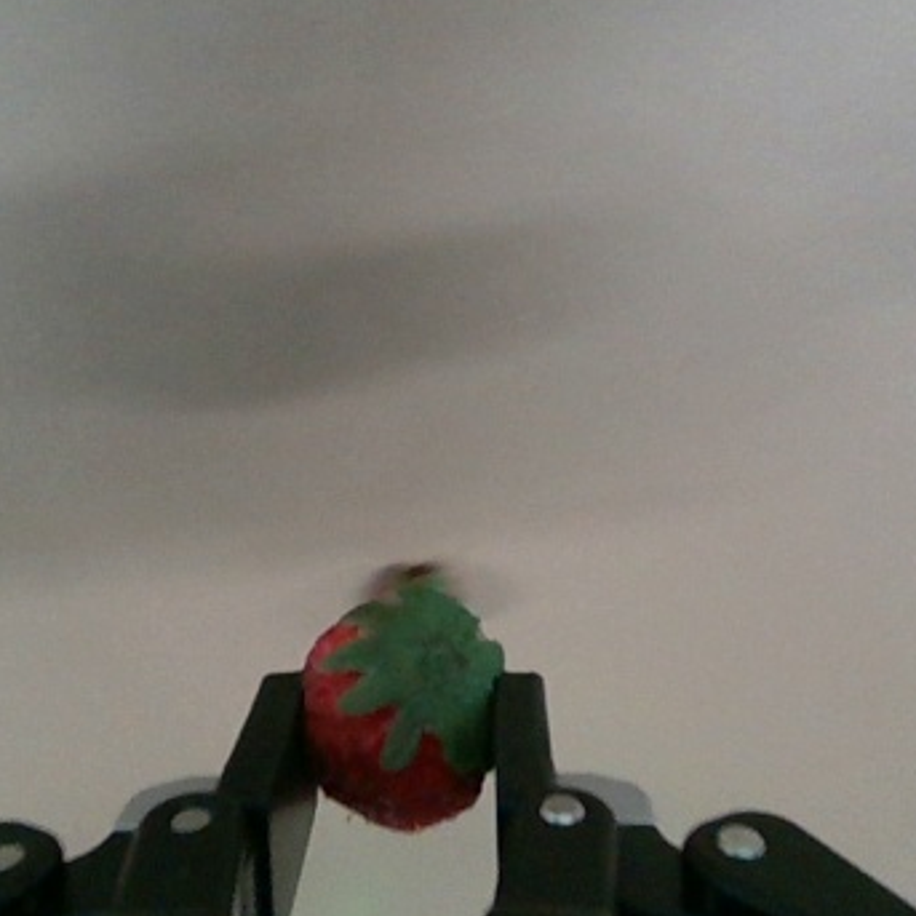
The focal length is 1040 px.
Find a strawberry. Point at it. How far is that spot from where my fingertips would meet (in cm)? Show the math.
Where the fingertips would meet: at (403, 722), depth ≈ 16.4 cm
Strawberry: at (401, 674), depth ≈ 14.4 cm
Forward = object depth - fingertip depth = 14.4 - 16.4 = -2.0 cm
Right of the fingertips ≈ 0.1 cm
Down from the fingertips ≈ -1.4 cm
Total distance = √(forward² + right² + down²) = √((-2.0)² + 0.1² + (-1.4)²) = 2.4 cm
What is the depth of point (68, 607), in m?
0.353
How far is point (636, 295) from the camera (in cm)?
28.4
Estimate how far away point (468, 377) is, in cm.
30.0
